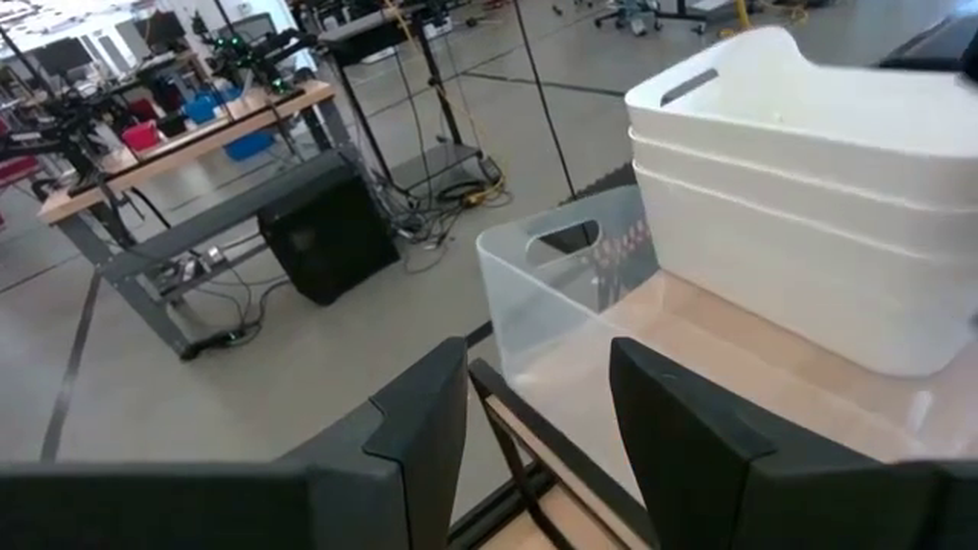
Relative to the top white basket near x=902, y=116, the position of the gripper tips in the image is lower.
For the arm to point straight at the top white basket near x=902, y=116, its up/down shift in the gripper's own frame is 0.047 m up.
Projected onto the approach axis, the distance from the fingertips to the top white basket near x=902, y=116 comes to 0.210 m.
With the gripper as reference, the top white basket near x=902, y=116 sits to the right.
